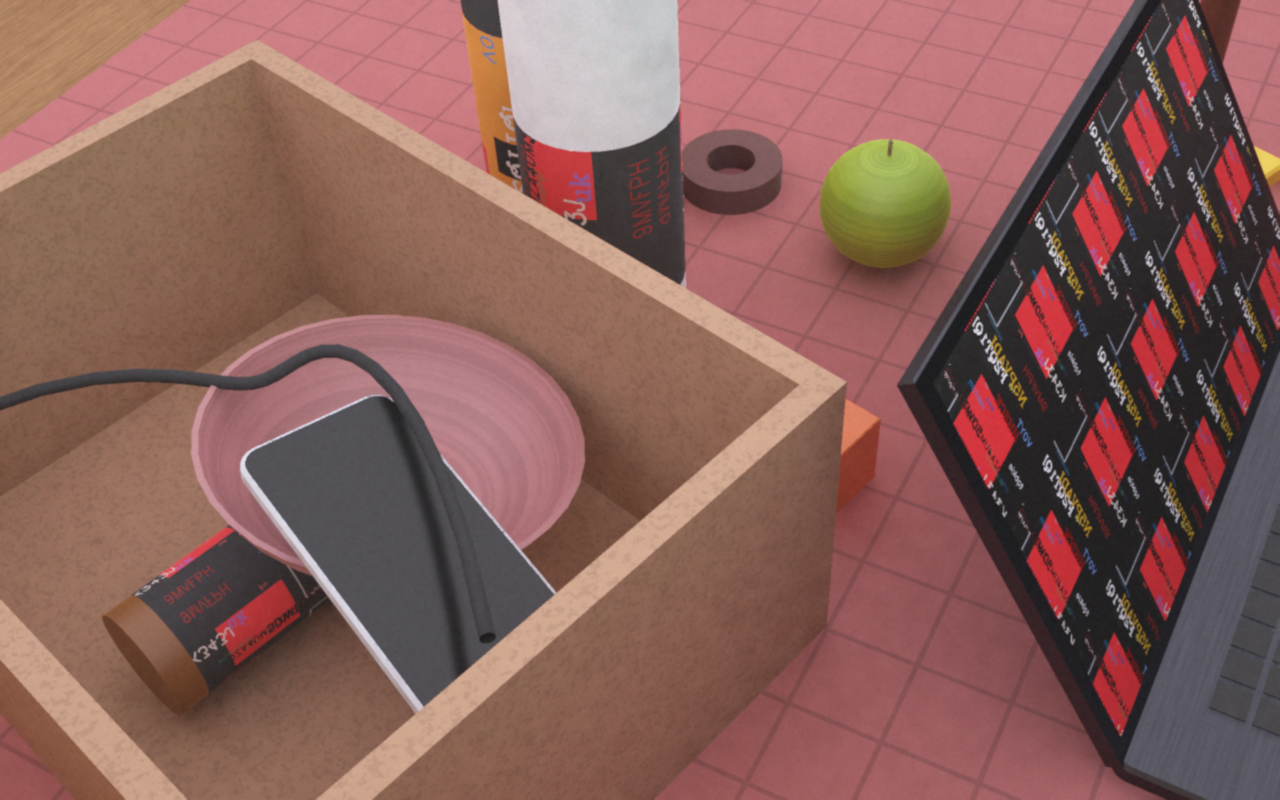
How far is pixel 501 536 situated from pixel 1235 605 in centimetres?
35.2

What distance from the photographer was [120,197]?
74.2 cm

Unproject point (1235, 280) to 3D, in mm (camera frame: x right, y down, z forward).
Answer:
(316, -63, 759)

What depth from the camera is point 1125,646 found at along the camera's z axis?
636 mm

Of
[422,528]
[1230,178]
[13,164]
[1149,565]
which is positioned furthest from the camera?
[13,164]

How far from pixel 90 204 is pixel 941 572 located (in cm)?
47.1

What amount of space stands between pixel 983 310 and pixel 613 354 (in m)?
0.18

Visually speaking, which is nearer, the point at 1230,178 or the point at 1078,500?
the point at 1078,500

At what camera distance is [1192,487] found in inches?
27.53

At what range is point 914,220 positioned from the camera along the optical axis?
0.83 metres

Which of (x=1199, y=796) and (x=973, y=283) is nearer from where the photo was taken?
(x=973, y=283)

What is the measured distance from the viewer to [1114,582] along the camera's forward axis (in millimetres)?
633

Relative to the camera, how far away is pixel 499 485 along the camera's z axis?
69.7cm

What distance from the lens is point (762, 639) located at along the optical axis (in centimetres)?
64.2

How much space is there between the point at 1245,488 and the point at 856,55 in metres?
0.46

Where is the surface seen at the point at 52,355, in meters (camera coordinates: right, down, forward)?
(-0.312, -0.024, 0.758)

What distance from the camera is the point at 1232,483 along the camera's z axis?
0.73m
